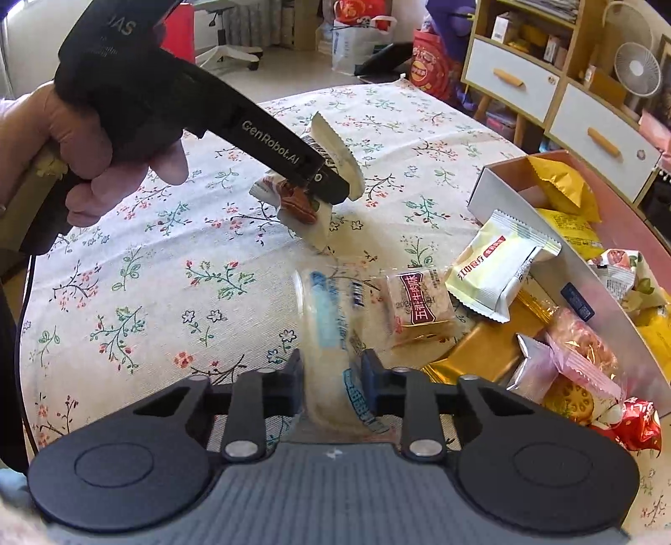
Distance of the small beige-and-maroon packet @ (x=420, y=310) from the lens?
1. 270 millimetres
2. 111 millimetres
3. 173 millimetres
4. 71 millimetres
3
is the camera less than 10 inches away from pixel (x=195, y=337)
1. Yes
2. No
1
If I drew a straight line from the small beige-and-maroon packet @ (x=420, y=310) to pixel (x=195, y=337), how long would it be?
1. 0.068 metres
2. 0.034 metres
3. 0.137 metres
3
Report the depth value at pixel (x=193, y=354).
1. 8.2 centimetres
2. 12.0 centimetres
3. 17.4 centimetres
3
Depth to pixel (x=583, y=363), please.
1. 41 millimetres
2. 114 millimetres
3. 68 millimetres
2
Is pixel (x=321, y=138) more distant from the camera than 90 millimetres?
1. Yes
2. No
1
